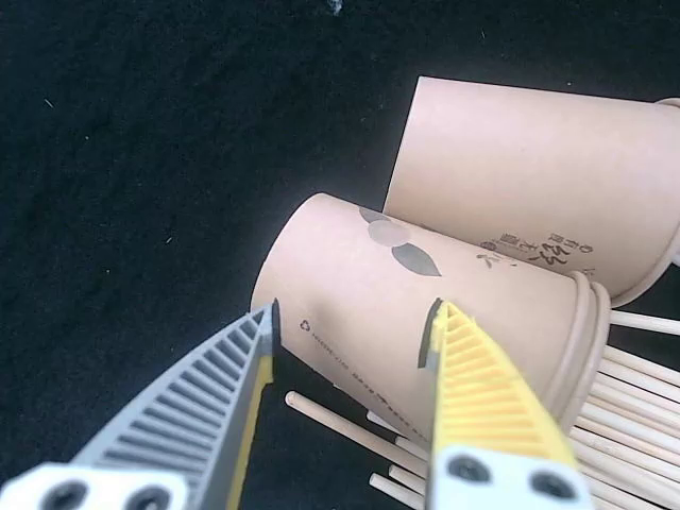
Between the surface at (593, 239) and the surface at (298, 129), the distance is 0.12 m.
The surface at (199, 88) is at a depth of 0.21 m.
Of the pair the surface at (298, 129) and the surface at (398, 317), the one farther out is the surface at (298, 129).
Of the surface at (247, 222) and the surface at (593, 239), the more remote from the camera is the surface at (247, 222).
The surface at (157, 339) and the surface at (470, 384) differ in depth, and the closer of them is the surface at (470, 384).
